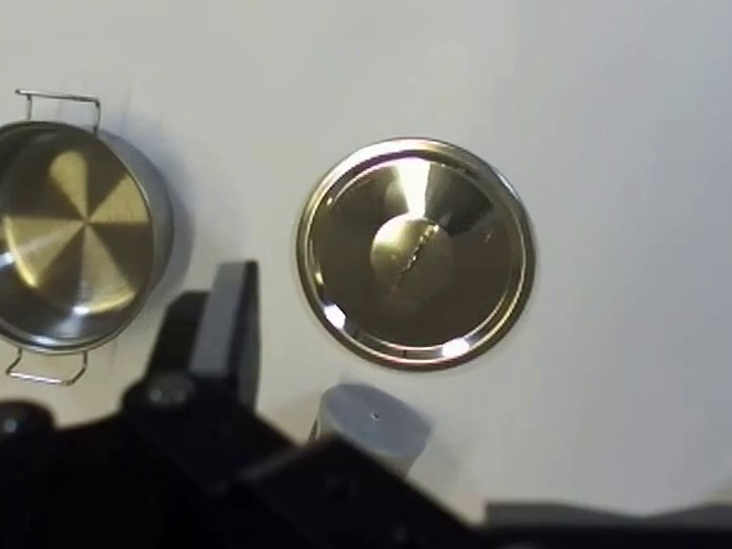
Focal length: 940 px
If you ran np.flipud on the photo, which side would the small pot @ column 57, row 210 appear on, left or right? Return JSON.
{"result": "left"}

Moving the small pot @ column 57, row 210 away from the photo's centre by pulling: which side is the puller on, left or right? Return JSON.
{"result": "left"}

